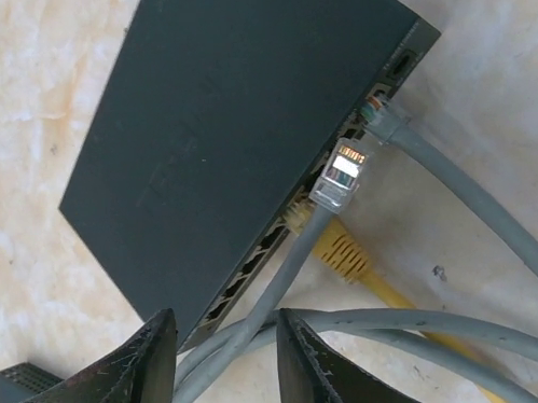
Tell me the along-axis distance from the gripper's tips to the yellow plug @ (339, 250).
Approximately 0.024 m.
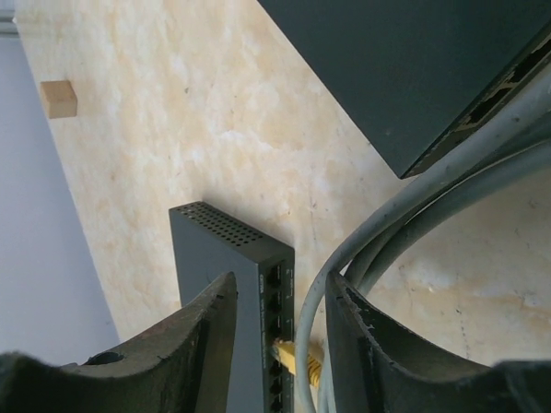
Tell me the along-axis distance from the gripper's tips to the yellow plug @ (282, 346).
Approximately 0.011 m.
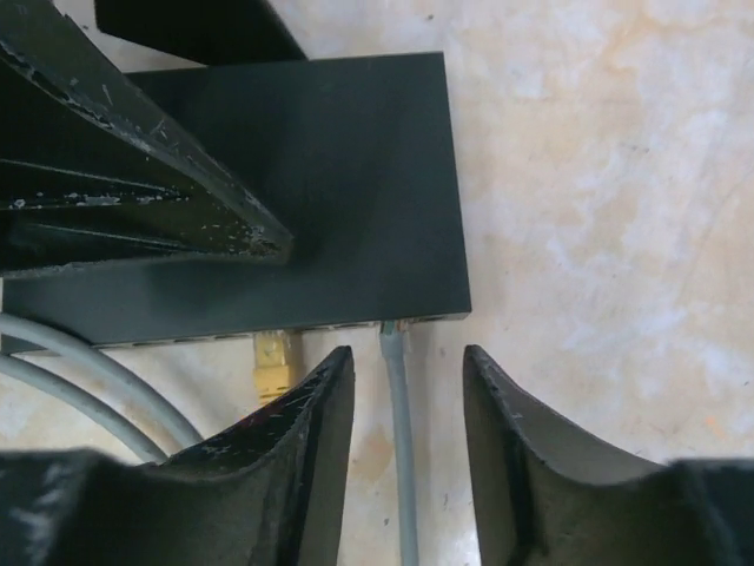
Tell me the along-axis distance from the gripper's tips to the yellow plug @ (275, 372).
Approximately 0.012 m.
